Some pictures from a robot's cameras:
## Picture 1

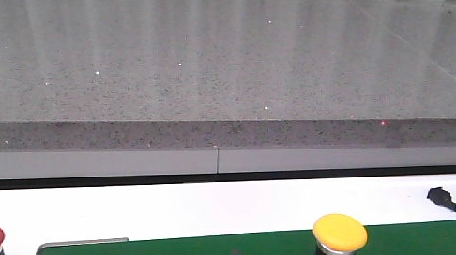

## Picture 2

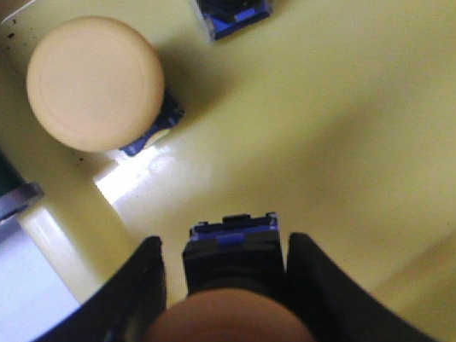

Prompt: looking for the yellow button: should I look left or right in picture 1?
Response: right

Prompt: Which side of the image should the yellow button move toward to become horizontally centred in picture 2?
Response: right

